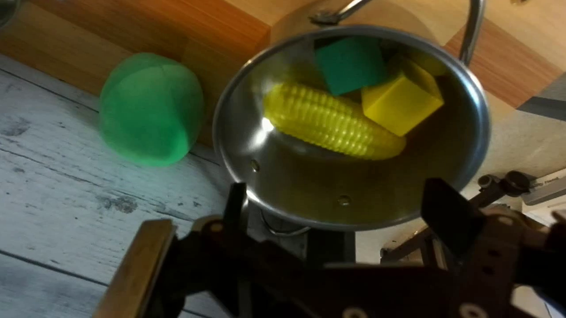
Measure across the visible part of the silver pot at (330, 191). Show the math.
True span ≈ 12.5 cm
Opposite edges: (217, 152), (486, 102)
Span in the image = sqrt((486 - 217)^2 + (152 - 102)^2) = 274 px
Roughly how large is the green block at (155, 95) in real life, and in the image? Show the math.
True span ≈ 6.4 cm
Opposite edges: (133, 161), (169, 58)
Span in the image = sqrt((169 - 133)^2 + (161 - 58)^2) = 109 px
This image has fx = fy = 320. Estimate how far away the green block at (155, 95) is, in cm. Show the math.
Distance from the camera = focal length * true span / span in the image = 320 * 6.4 / 109 = 18.8 cm
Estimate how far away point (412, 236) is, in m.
1.063
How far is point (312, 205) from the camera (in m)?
0.196
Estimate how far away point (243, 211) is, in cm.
13.3
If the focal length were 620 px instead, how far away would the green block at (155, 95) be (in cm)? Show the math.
Distance from the camera = focal length * true span / span in the image = 620 * 6.4 / 109 = 36.4 cm
